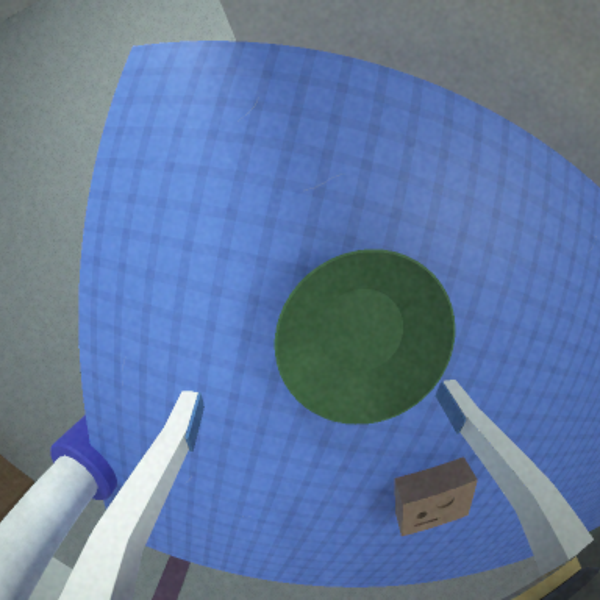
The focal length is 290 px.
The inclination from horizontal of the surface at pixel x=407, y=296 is 41 deg.
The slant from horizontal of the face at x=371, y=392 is 43 deg.
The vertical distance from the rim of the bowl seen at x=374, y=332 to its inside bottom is 26mm.
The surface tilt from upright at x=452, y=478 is 1 deg.
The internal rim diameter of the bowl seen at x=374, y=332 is 107mm.
